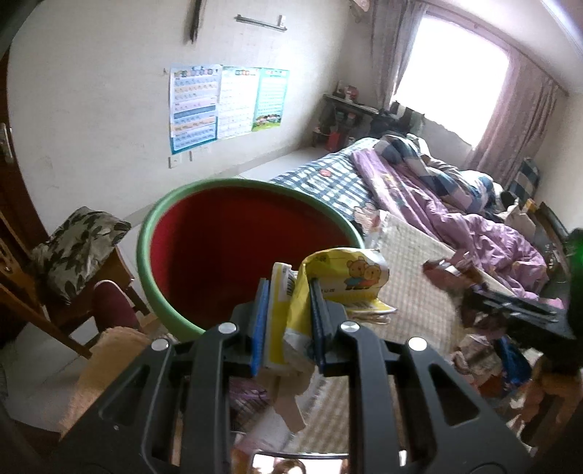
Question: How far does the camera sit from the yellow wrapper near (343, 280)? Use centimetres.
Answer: 12.7 cm

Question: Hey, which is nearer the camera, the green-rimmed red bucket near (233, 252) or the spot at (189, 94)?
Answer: The green-rimmed red bucket near (233, 252)

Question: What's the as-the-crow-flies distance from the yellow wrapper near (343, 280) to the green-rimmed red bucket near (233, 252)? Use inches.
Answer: 9.7 in

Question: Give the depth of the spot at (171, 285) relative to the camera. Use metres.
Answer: 0.242 m

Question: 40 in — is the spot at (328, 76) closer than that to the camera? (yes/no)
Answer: No

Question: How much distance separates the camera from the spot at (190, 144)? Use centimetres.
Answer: 136.3 cm

